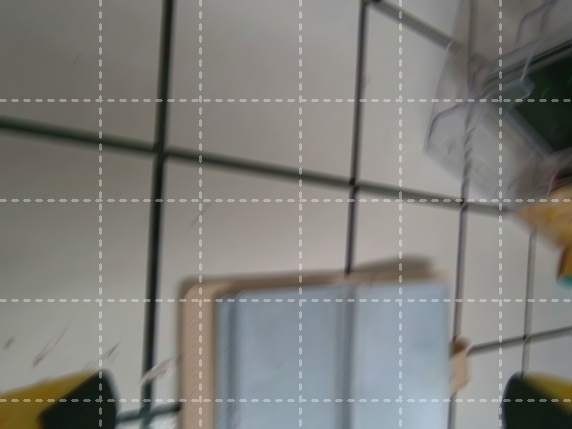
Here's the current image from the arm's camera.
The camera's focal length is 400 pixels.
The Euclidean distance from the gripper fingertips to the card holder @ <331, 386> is 11 cm.
